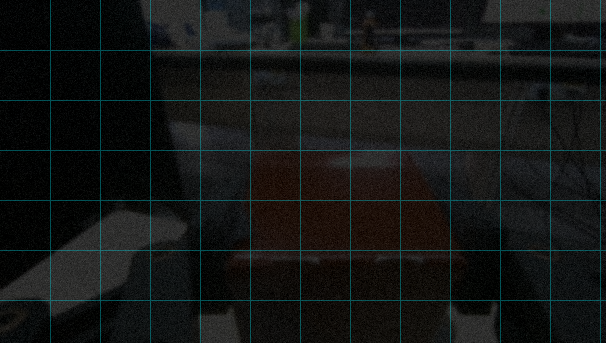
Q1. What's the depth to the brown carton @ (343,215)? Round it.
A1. 8 cm

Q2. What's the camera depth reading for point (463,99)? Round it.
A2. 130 cm

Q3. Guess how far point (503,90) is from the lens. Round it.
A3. 124 cm

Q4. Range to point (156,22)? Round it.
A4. 162 cm

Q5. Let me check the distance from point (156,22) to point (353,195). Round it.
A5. 190 cm

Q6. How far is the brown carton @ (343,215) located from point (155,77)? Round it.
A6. 125 cm

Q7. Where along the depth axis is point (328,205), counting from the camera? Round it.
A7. 8 cm

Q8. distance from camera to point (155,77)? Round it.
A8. 114 cm

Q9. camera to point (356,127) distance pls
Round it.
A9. 150 cm

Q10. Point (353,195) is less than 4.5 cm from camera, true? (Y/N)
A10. N

